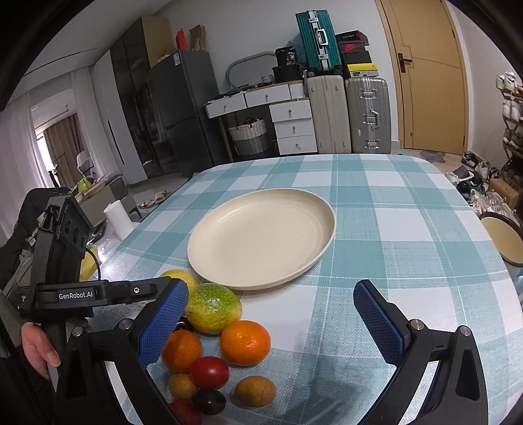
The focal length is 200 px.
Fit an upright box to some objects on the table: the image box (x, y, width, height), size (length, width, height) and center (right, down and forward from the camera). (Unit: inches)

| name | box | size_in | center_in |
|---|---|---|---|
| red tomato | [190, 356, 39, 33] | [1.3, 1.0, 1.1] | [-1.6, 5.1, 4.7] |

